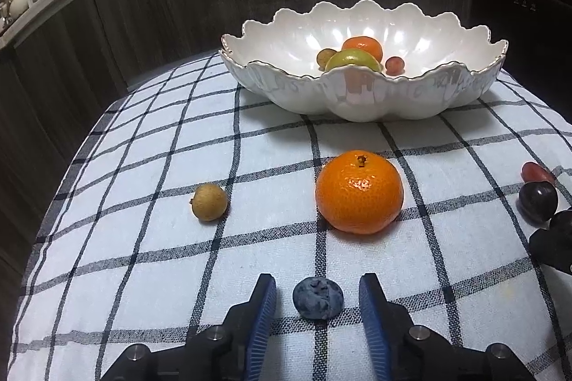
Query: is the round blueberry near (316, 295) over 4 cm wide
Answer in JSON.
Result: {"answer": false}
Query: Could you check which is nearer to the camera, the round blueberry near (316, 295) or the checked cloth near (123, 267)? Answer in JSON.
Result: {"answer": "round blueberry"}
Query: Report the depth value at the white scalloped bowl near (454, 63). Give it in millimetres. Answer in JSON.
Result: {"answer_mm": 131}
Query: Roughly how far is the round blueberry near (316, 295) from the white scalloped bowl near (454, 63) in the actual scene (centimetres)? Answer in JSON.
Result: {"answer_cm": 14.8}
